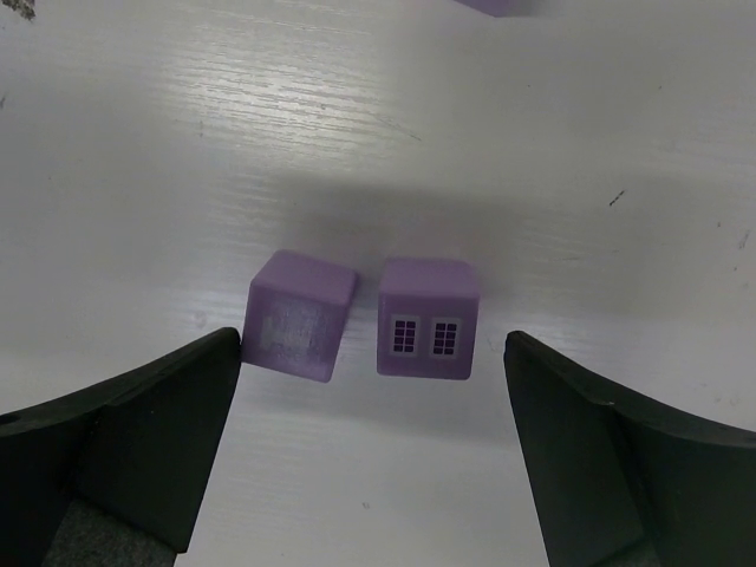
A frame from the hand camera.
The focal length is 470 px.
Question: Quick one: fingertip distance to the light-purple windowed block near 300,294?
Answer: 2.8 cm

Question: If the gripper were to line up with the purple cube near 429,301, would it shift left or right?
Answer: right

